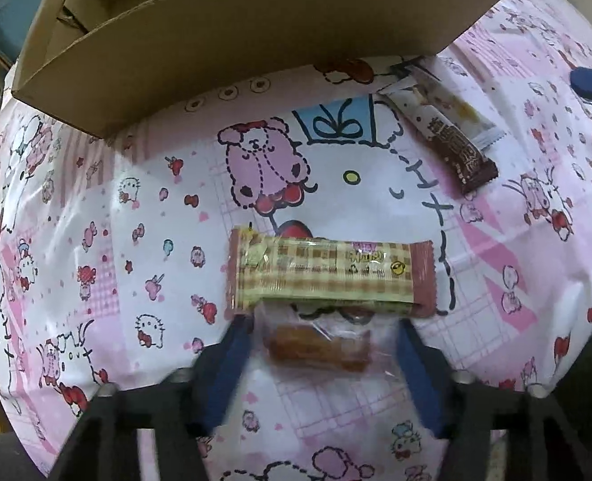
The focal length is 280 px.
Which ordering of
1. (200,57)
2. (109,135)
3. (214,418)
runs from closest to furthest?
(214,418)
(200,57)
(109,135)

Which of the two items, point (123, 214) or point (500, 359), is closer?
point (500, 359)

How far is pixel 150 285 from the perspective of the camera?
128 mm

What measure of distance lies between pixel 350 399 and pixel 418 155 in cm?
13.6

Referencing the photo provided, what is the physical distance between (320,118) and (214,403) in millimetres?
152

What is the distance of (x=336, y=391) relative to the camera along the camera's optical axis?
0.108 metres

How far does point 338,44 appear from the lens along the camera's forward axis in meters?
0.147

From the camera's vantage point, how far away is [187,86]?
0.148 metres

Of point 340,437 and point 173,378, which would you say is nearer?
point 173,378

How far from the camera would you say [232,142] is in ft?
0.491

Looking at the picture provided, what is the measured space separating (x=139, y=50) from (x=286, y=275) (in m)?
0.132

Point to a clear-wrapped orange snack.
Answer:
[320, 345]

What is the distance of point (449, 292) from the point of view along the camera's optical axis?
120 mm

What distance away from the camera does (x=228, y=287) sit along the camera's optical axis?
12.3 centimetres

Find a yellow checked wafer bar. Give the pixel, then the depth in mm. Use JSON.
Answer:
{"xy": [331, 273], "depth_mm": 115}

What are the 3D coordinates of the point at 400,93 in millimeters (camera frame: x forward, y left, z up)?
(144, -62, 91)

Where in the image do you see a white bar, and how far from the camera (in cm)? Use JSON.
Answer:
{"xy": [454, 98], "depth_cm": 13.4}

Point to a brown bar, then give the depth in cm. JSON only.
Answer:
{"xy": [458, 151], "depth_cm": 12.9}

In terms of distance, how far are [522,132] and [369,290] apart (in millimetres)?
176

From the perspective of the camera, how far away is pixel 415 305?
0.115 meters

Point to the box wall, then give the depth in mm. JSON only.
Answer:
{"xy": [230, 55], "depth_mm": 131}

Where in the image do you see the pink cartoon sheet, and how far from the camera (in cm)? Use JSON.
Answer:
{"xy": [95, 232], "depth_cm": 13.7}

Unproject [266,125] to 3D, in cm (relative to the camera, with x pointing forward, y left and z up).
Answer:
(15.3, 1.8, 6.8)
